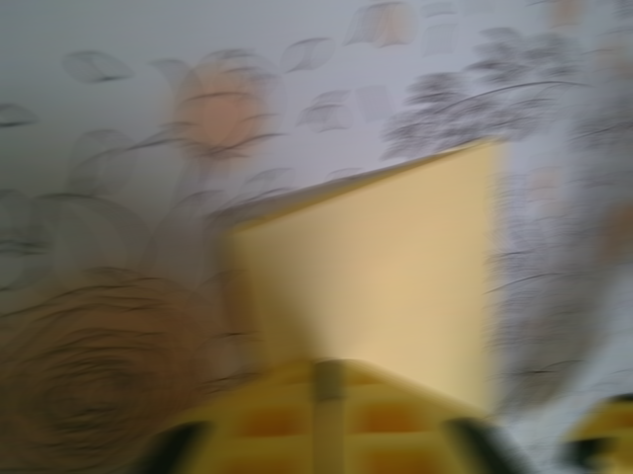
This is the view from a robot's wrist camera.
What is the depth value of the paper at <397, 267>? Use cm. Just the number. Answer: 10.8
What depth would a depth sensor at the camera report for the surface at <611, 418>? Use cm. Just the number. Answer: 18.0
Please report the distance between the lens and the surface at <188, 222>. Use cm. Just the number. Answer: 7.2
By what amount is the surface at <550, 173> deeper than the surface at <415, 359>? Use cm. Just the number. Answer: 3.3
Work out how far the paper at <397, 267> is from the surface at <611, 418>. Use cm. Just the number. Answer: 15.7
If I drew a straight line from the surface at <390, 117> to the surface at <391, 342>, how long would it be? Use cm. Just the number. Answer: 6.3
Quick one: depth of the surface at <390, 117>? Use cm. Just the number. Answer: 9.7
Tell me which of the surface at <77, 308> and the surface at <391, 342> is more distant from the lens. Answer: surface at <391, 342>
